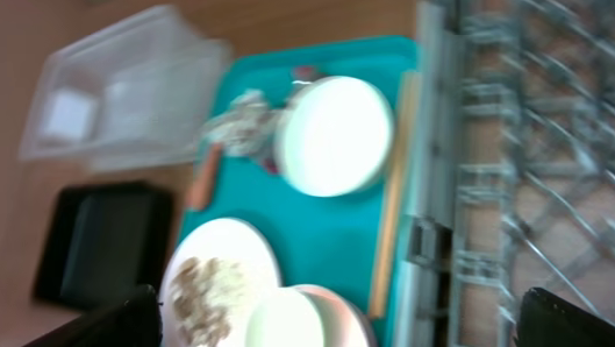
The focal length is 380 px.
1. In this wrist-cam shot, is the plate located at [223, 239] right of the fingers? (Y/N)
N
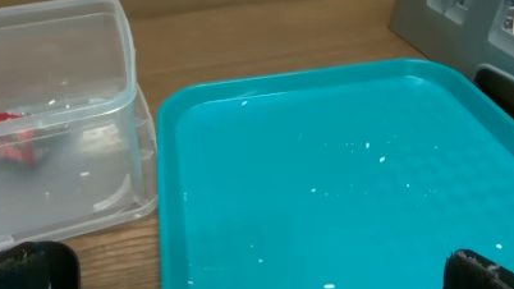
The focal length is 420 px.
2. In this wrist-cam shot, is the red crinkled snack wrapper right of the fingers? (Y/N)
N
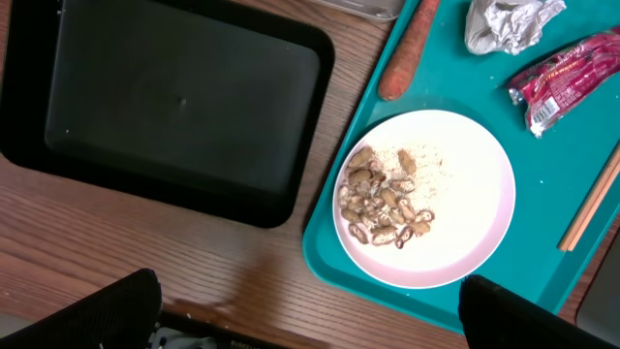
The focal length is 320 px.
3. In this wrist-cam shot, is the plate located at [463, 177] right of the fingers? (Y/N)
Y
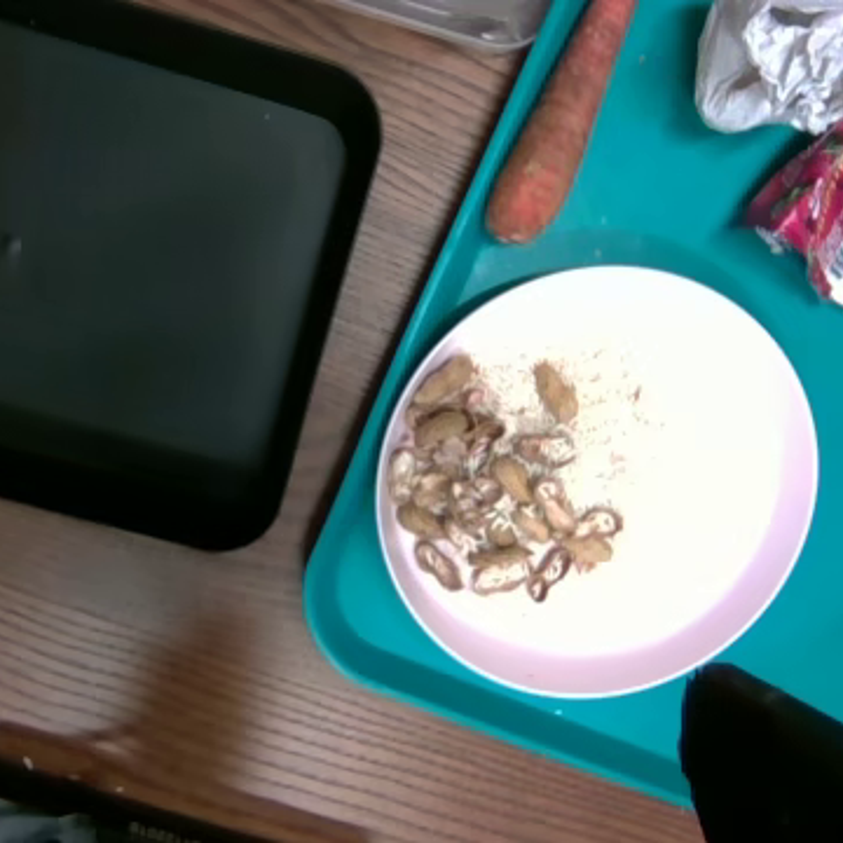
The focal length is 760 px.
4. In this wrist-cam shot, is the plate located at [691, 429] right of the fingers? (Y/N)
Y
